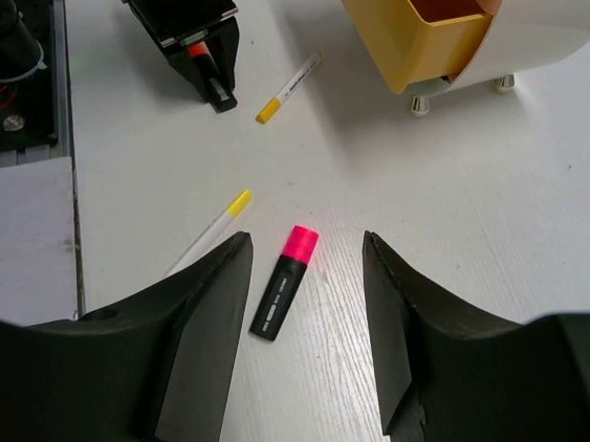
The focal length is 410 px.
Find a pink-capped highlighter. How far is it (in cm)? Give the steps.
Location: (297, 253)
Edge pixels: (260, 337), (308, 228)
Apparent size = sqrt((308 - 260)**2 + (337 - 228)**2) = 119 px
Physical size ~ 10.6 cm
Distance from the camera = focal length * physical size / apparent size = 410 * 10.6 / 119 = 36.5 cm
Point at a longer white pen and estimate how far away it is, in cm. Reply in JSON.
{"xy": [230, 214], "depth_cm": 39.5}
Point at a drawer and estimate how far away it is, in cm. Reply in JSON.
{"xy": [422, 27], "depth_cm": 30.8}
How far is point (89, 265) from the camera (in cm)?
36.5
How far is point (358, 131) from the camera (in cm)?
46.6
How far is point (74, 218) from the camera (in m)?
0.383
